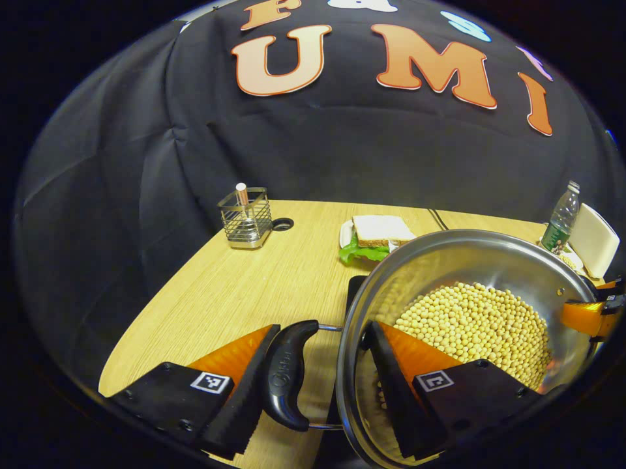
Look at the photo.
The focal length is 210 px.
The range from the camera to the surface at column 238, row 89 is 43.6 centimetres.
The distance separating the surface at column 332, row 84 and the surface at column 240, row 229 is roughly 46.1 centimetres.
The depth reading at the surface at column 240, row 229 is 36.2 centimetres.
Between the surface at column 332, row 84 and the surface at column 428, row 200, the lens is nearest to the surface at column 332, row 84.
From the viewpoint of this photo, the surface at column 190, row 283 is 28.6 centimetres away.
